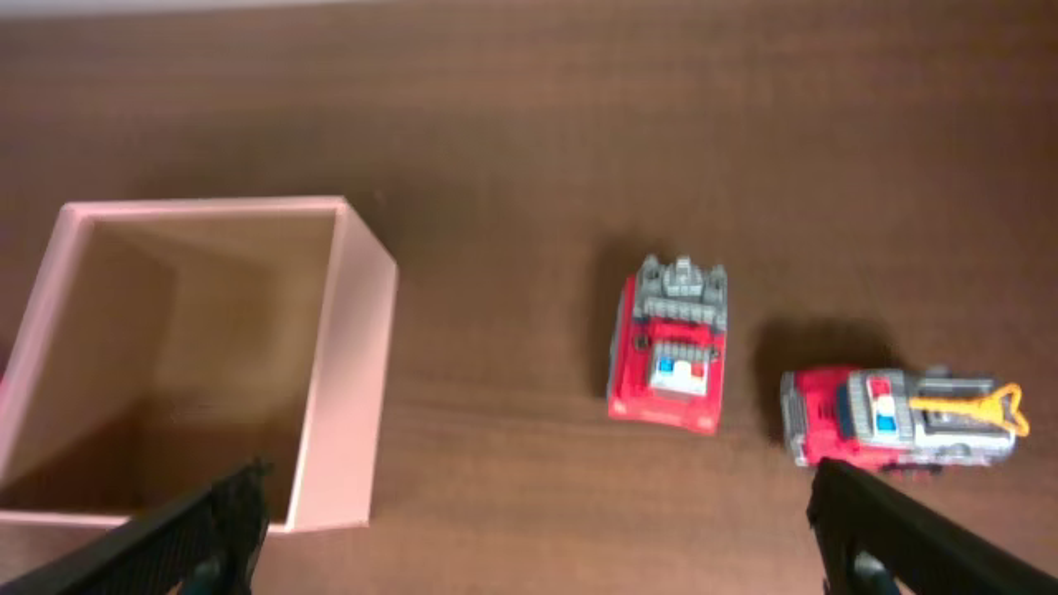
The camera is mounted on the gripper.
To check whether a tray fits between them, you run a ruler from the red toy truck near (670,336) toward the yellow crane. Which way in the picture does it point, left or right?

Right

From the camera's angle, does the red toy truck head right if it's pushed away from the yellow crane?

No

